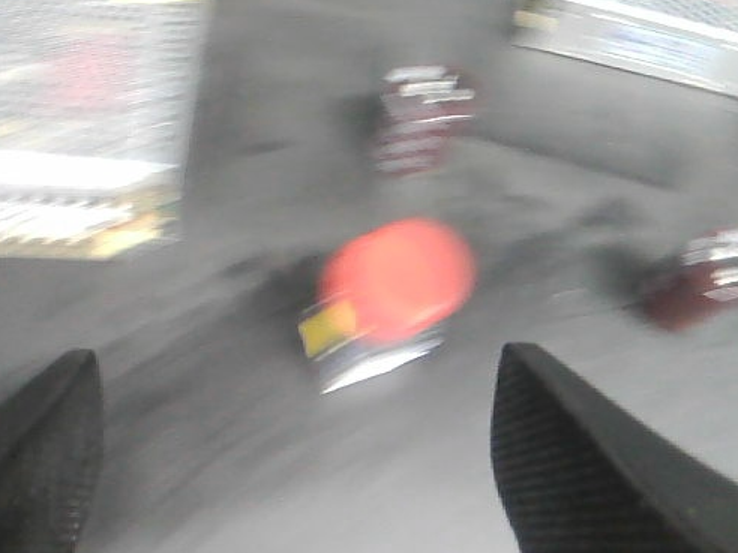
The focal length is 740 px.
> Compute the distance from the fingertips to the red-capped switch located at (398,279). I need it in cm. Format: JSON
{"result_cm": 13.1}
